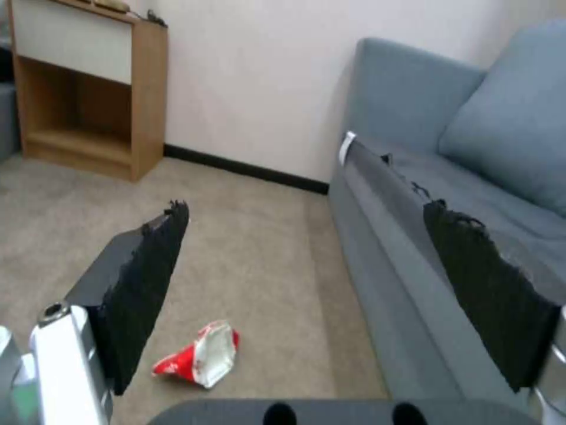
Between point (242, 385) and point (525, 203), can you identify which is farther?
point (525, 203)

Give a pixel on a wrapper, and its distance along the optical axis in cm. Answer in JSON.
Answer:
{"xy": [200, 356], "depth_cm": 50.9}

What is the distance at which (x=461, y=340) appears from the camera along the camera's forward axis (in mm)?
393

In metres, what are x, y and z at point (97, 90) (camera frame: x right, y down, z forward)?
(-0.826, -0.409, 1.261)

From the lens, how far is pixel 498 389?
1.081 ft

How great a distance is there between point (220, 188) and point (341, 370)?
0.81 metres

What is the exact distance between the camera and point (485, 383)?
1.134ft

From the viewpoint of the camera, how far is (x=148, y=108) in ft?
3.77

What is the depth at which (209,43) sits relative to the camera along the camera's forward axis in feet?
4.16

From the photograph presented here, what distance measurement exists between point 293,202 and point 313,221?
0.14 metres

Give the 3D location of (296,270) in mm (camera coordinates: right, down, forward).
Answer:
(40, 132, 891)

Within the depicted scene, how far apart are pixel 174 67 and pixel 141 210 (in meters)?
0.59

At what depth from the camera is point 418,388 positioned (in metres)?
0.49

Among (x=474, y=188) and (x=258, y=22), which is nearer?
(x=474, y=188)

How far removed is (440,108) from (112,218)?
50.14 inches

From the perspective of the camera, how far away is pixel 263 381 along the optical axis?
562 mm

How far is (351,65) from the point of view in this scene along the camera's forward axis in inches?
51.62

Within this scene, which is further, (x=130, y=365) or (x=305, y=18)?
(x=305, y=18)
